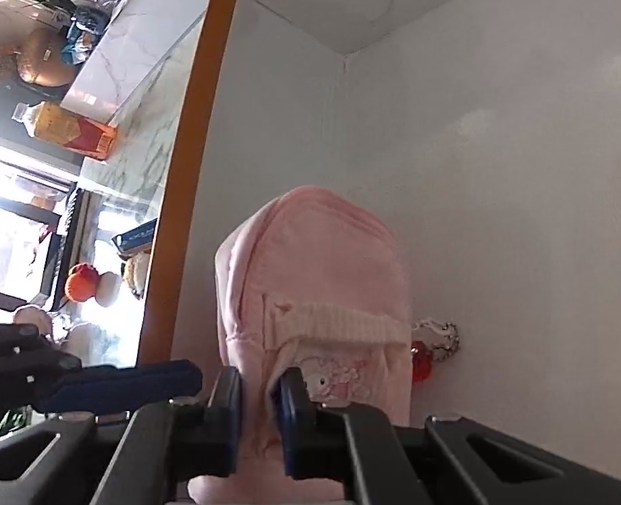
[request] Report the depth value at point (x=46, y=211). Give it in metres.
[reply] 2.91
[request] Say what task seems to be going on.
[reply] Gripping a small pink bag
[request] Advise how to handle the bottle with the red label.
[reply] Grip it firmly around the body and keep it upright so the liquid inside doesn't spill.
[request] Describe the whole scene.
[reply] A dark gripper is at a small pink bag with a cartoon character on its front, against a plain pale surface. A red trinket with a chain is beside the bag. To the left, past a brown edge, is a marble-patterned surface with a bottle and other items near a bright window, and the view appears turned on its side.
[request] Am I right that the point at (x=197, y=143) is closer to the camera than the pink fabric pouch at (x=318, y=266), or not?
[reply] no
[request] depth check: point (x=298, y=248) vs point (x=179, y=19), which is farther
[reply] point (x=179, y=19)
